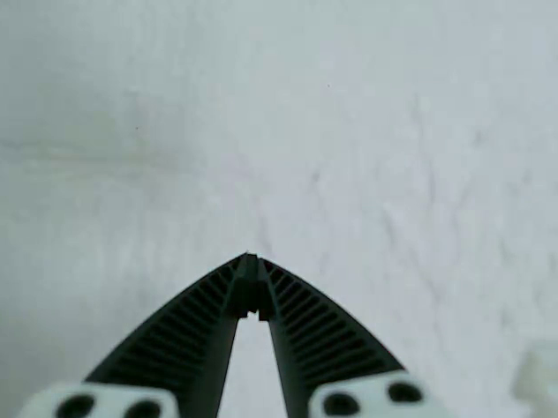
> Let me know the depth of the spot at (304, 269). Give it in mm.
189
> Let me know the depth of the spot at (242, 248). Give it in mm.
188
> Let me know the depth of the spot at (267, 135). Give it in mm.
182
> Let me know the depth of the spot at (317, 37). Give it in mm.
179
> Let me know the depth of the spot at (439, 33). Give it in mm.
179
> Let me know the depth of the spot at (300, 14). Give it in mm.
178
